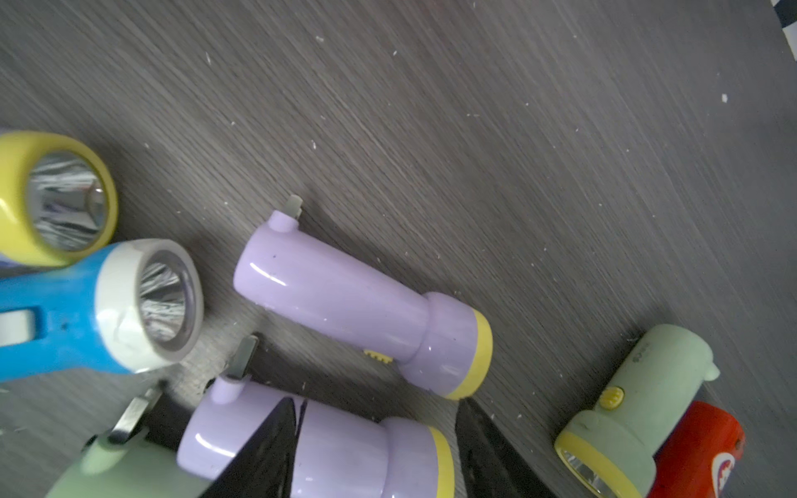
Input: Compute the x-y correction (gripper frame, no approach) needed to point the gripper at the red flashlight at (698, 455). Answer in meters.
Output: The gripper should go 0.221 m to the right and 0.119 m down.
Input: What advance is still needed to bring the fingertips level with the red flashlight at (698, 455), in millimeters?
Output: Roughly 55 mm.
